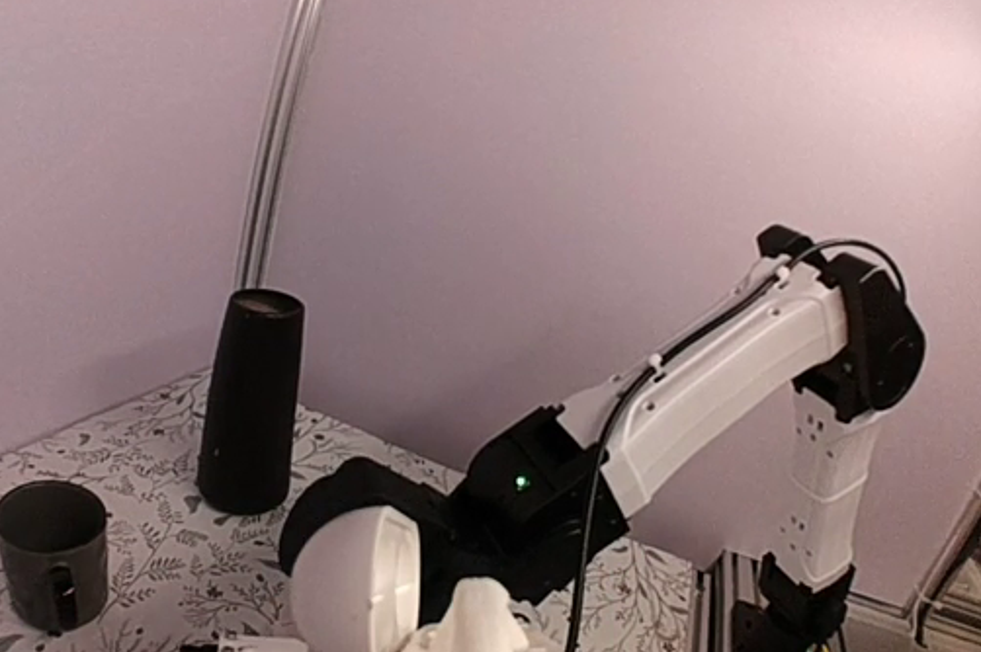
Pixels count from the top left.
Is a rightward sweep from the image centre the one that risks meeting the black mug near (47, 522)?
No.
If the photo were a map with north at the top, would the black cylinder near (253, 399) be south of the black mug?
No.
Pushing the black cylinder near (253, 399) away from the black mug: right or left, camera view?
Right.
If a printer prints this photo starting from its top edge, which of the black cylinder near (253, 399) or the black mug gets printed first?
The black cylinder.
